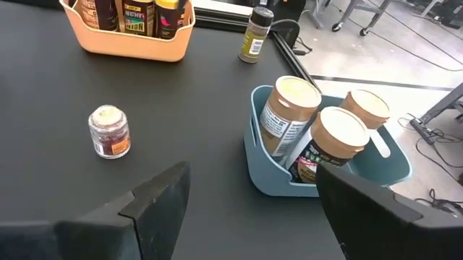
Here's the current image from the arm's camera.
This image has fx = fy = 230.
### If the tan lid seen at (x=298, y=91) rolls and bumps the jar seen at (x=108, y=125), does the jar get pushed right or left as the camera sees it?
Left

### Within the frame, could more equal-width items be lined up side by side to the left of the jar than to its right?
No

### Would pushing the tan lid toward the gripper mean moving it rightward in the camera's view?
No

